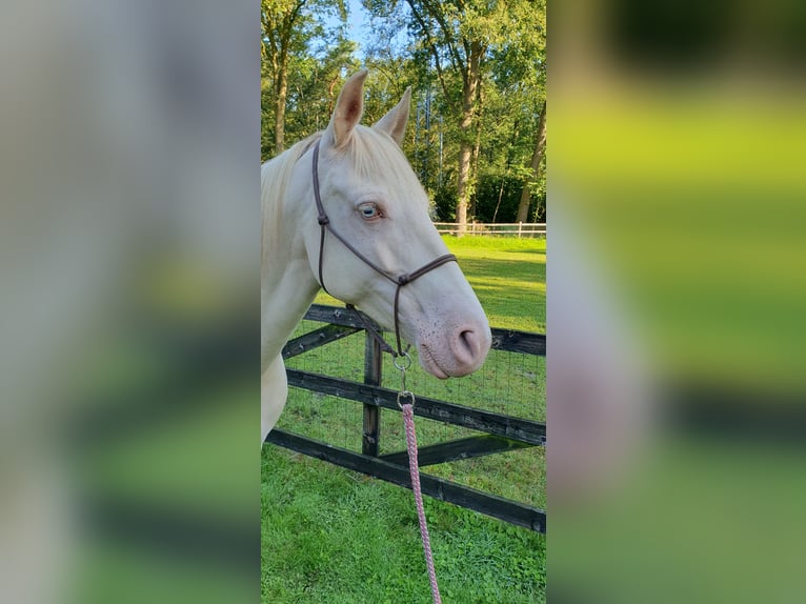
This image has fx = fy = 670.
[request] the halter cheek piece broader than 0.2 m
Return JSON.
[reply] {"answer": true}
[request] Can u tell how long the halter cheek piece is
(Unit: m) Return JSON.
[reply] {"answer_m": 0.51}
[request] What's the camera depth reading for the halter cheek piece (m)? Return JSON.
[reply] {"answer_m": 1.56}
